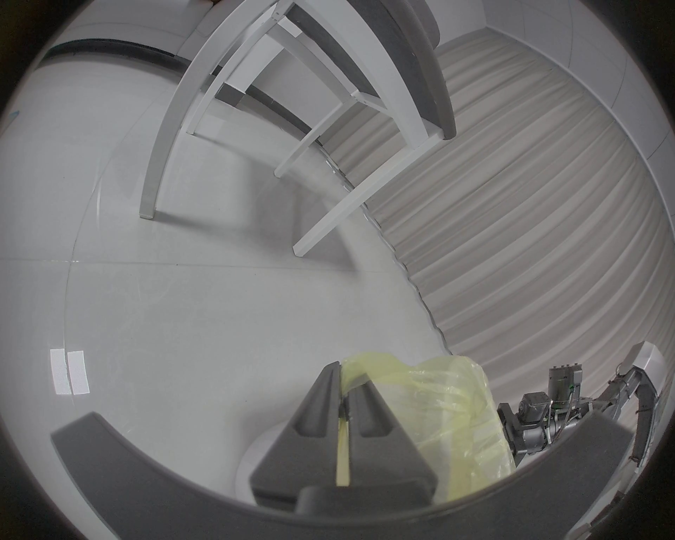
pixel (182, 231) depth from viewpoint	9.7 in
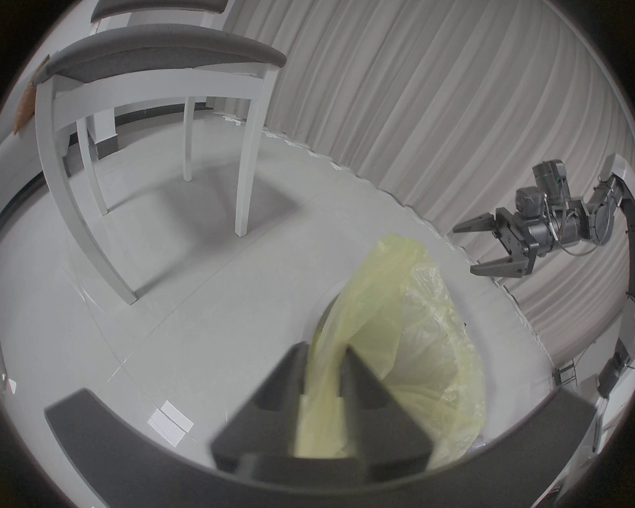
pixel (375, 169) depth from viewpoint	46.4 in
